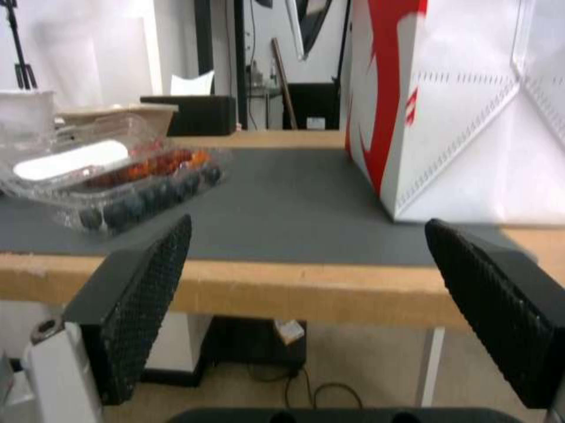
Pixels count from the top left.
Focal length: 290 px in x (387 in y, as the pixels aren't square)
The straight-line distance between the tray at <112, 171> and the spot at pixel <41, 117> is 28cm.
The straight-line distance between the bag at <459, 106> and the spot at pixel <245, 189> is 23cm.
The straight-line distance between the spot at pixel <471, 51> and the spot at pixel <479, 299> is 20cm.
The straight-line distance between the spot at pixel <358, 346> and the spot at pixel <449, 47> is 123cm.
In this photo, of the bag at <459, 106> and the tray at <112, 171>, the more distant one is the tray.
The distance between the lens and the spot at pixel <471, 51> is 22cm.
